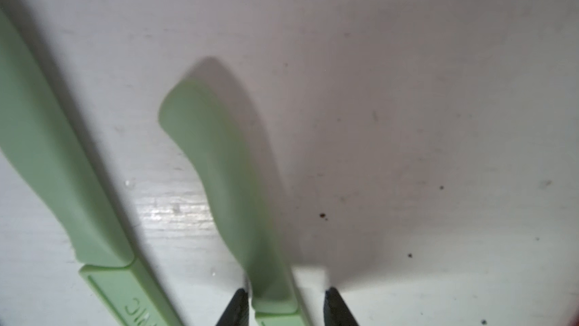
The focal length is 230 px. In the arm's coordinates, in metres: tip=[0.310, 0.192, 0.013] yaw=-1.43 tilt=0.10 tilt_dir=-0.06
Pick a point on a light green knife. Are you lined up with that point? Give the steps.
Light green knife: at (43, 136)
Spot straight below the gripper: (284, 300)
Error right in the image: about -0.067 m
Error up in the image: about 0.066 m
Image right, in the arm's axes = (cos(yaw), sin(yaw)) = (cos(-1.43), sin(-1.43)) = (0.140, -0.990)
Image up, in the arm's axes = (-sin(yaw), cos(yaw)) = (0.990, 0.140)
Move = error right * image right + error up * image up = -0.067 * (0.140, -0.990) + 0.066 * (0.990, 0.140) = (0.056, 0.076) m
New position = tip + move = (0.310, 0.192) + (0.056, 0.076) = (0.366, 0.268) m
Distance to move = sqrt(0.056^2 + 0.076^2) = 0.094 m
Lined up (within 0.02 m)? 0.094 >= 0.02, so no
